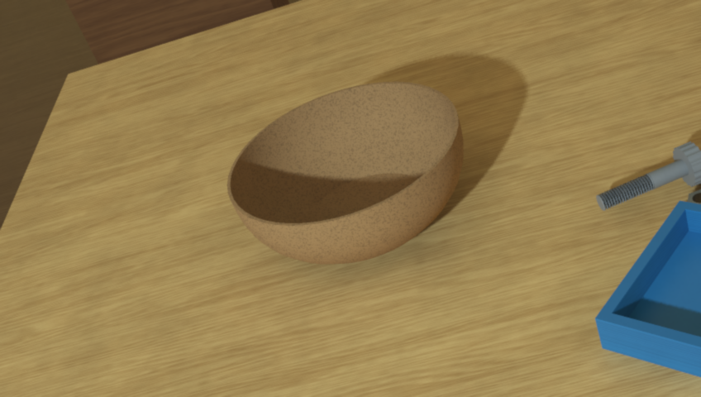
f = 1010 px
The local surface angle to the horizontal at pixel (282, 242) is 82°.
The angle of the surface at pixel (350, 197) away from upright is 90°.
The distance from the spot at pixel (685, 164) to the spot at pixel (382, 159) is 0.240 m.
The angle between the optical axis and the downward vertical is 57°.
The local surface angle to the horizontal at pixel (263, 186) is 67°.
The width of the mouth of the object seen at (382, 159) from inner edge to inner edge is 0.171 m.
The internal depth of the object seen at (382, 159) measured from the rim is 0.063 m.
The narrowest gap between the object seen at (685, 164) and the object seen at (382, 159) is 0.095 m.
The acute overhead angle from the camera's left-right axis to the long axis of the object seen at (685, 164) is 15°.
